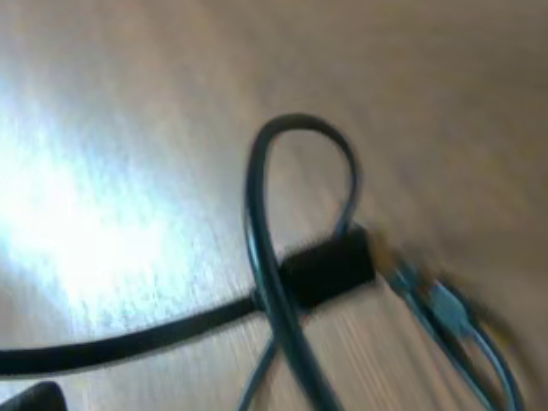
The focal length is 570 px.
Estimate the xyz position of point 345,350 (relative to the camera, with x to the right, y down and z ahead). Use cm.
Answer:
(3.4, 6.9, 27.0)

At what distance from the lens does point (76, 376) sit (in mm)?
334

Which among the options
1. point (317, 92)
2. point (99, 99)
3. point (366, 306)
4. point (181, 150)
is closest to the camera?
point (366, 306)

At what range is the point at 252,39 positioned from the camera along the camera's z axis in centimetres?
41.4

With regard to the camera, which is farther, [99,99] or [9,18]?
[9,18]

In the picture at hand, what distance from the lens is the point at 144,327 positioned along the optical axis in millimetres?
327

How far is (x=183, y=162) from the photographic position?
1.254 ft

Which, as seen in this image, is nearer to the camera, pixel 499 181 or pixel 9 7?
pixel 499 181

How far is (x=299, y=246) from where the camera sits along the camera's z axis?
1.017 feet

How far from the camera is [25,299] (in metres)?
0.384

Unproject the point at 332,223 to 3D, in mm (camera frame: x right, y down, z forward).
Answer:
(32, 10, 307)

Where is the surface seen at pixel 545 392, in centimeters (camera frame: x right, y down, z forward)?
(11.0, 7.6, 22.3)

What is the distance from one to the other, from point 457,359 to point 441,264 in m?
0.046

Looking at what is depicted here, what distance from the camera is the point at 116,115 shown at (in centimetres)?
43.9

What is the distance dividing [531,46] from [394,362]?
0.622 feet

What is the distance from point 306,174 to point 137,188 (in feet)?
0.405

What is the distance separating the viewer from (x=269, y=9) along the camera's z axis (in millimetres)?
423

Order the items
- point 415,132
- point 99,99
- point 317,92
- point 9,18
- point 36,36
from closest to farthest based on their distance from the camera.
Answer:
point 415,132 → point 317,92 → point 99,99 → point 36,36 → point 9,18

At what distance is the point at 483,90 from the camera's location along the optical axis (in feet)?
1.003

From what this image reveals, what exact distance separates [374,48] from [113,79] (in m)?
0.219

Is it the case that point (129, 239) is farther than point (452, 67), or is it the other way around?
point (129, 239)

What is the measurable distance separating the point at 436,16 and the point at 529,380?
225 millimetres

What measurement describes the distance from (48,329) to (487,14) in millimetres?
329
